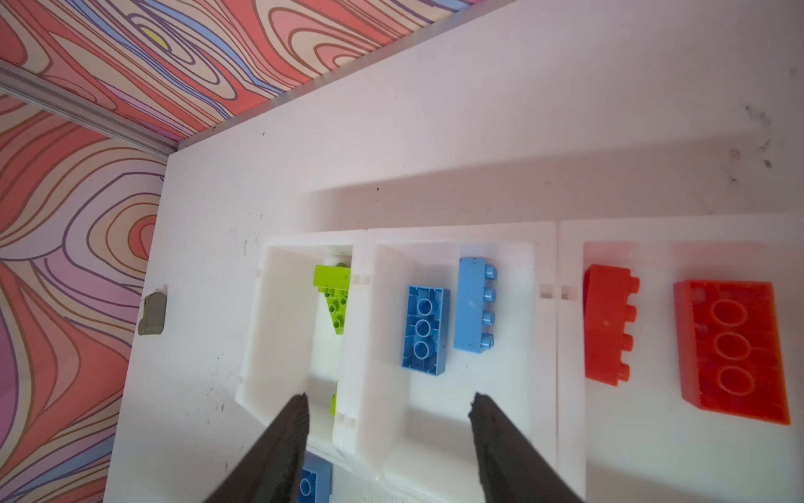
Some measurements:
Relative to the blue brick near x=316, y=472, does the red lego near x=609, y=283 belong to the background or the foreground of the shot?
the foreground
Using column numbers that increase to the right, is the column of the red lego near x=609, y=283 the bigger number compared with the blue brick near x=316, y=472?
yes
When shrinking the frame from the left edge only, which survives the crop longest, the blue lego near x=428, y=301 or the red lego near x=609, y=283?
the red lego
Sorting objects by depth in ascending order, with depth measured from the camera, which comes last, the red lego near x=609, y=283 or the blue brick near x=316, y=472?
the blue brick
